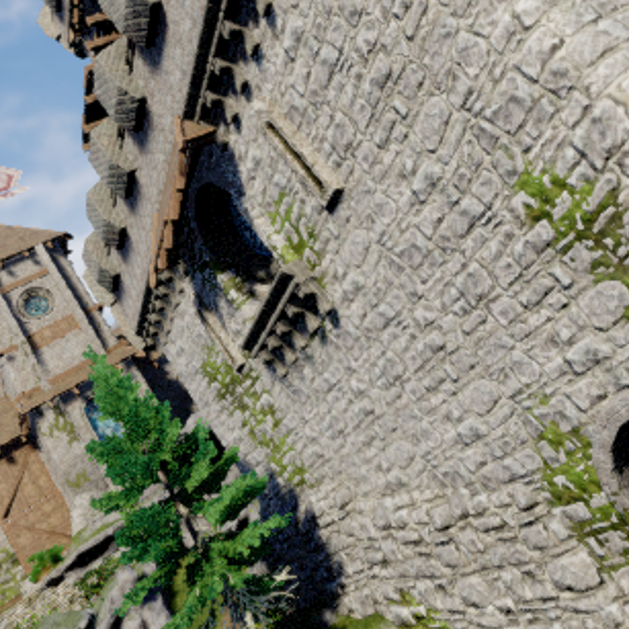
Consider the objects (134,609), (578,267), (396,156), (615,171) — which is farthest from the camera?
(134,609)

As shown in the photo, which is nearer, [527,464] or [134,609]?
[527,464]

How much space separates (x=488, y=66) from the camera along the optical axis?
873cm

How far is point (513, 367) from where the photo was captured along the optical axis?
11303mm

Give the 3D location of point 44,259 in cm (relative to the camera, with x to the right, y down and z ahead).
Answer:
(-1628, -348, 3879)

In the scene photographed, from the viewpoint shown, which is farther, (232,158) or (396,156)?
(232,158)

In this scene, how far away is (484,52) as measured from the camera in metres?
8.66

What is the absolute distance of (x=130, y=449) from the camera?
720 inches

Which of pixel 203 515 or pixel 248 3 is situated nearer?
pixel 248 3

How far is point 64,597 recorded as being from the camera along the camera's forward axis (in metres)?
31.9

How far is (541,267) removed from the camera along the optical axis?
32.2ft

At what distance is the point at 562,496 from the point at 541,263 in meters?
4.39

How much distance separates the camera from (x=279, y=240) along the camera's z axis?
1485cm

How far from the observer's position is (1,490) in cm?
3629

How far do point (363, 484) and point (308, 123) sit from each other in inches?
367

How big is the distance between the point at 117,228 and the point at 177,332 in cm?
423

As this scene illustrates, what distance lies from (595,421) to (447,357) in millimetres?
2751

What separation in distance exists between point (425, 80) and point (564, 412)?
565 cm

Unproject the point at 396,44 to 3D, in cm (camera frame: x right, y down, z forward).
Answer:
(128, -424, 971)

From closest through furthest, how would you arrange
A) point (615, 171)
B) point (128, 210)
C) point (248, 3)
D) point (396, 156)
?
point (615, 171)
point (396, 156)
point (248, 3)
point (128, 210)

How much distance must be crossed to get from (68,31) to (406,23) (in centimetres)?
2728

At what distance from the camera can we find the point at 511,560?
43.9 ft

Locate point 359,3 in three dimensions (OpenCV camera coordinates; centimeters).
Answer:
(73, -500, 983)
